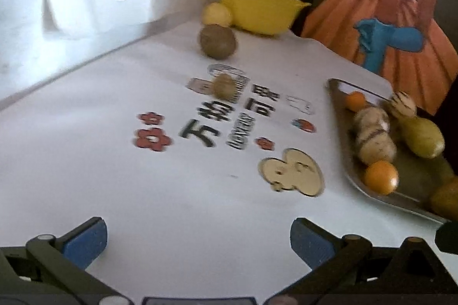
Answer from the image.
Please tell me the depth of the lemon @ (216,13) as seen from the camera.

Approx. 52.1 cm.

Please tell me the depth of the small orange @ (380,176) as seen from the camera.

Approx. 23.2 cm.

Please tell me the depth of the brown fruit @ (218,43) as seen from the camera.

Approx. 39.1 cm.

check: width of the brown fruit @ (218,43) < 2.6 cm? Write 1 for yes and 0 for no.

0

